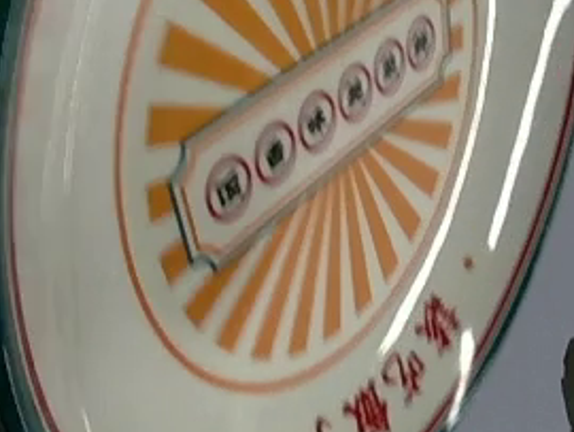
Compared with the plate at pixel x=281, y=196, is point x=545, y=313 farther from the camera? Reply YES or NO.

YES

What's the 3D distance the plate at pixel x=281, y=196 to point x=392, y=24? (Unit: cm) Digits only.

5.0

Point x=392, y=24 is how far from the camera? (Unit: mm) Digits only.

192

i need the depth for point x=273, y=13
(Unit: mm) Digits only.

160

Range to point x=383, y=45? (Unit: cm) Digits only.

19.2

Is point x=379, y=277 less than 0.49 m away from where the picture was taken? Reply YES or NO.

YES

